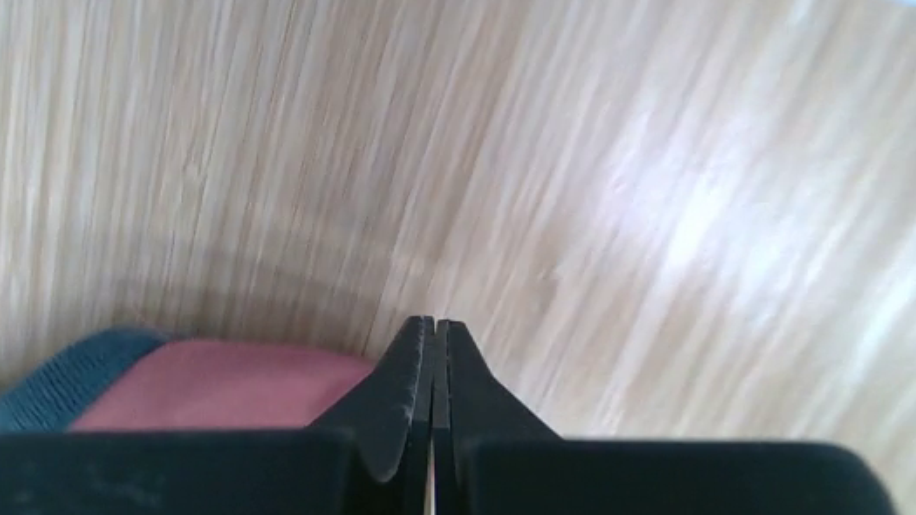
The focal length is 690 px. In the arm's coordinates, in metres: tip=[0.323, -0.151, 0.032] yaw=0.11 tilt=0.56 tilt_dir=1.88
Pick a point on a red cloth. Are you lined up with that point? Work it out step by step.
Red cloth: at (194, 384)
Going straight down, the gripper lands at: (447, 301)
Gap right in the image ≈ -0.055 m
Gap up in the image ≈ -0.014 m
Image right, in the arm's axes = (cos(yaw), sin(yaw)) = (cos(0.11), sin(0.11)) = (0.994, 0.110)
Image up, in the arm's axes = (-sin(yaw), cos(yaw)) = (-0.110, 0.994)
Move = gap right × image right + gap up × image up = -0.055 × (0.994, 0.110) + (-0.014) × (-0.110, 0.994) = (-0.053, -0.020) m
Target = tip + move = (0.323, -0.151) + (-0.053, -0.020) = (0.270, -0.171) m
Length of the move = √((-0.053)² + (-0.020)²) = 0.057 m
Lined up (within 0.02 m)? 0.057 ≥ 0.02, so no
